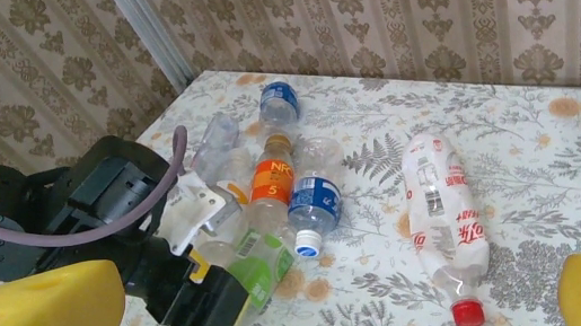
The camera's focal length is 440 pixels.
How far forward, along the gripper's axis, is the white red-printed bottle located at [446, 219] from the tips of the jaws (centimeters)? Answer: 33.7 cm
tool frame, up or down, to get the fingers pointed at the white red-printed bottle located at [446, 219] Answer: Down
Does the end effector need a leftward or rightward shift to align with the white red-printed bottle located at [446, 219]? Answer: Right
